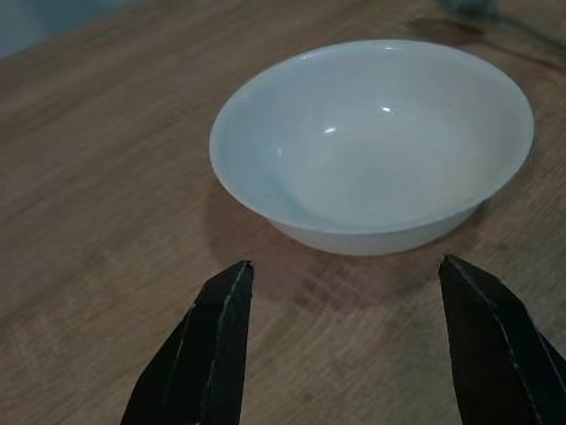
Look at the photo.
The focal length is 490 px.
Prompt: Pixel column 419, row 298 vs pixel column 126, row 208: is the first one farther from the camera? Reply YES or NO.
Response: NO.

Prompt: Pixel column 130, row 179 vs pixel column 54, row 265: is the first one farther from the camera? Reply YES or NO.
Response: YES.

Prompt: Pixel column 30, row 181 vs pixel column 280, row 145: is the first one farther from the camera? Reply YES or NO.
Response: YES.

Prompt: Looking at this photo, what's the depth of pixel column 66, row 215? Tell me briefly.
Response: Roughly 28.5 centimeters from the viewpoint.

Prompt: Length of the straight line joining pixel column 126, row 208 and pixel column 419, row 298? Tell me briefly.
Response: That's roughly 16.7 centimeters.

